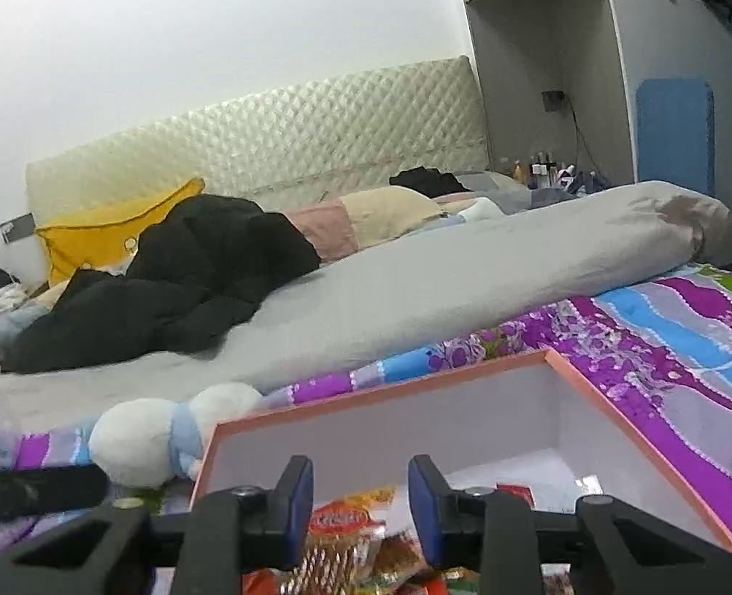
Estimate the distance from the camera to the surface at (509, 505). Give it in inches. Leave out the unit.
3.4

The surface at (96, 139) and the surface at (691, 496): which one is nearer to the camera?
surface at (691, 496)

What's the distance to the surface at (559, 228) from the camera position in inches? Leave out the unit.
38.2

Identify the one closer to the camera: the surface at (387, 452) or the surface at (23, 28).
surface at (387, 452)

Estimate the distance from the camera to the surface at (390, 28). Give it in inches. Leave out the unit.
78.0

